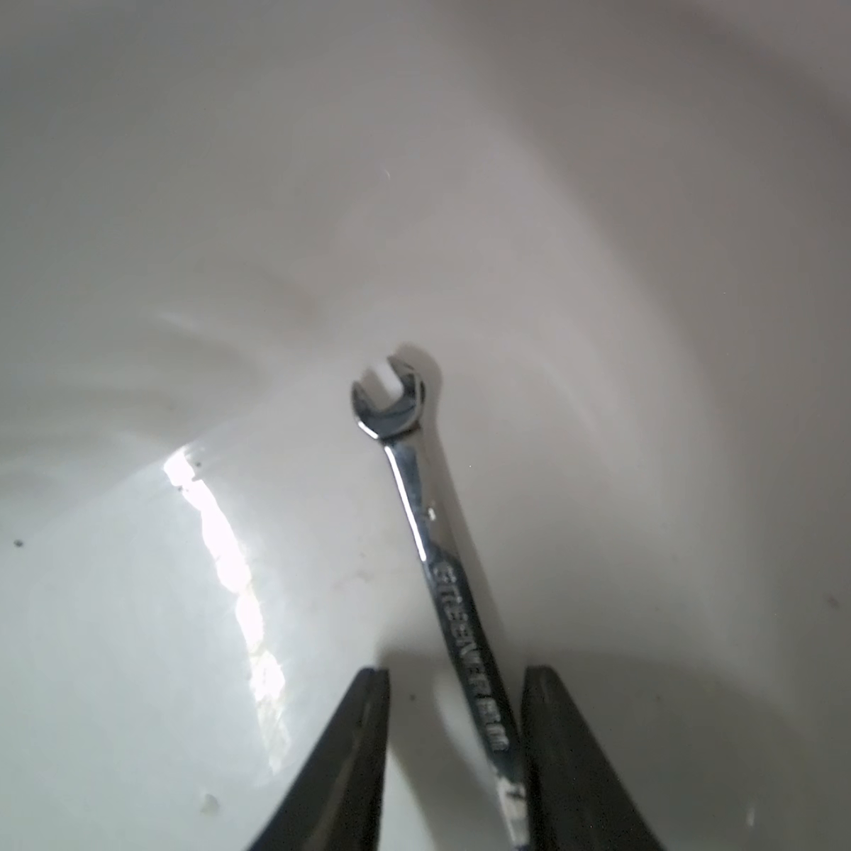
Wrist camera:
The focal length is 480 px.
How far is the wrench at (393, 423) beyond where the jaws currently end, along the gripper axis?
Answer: 19 millimetres.
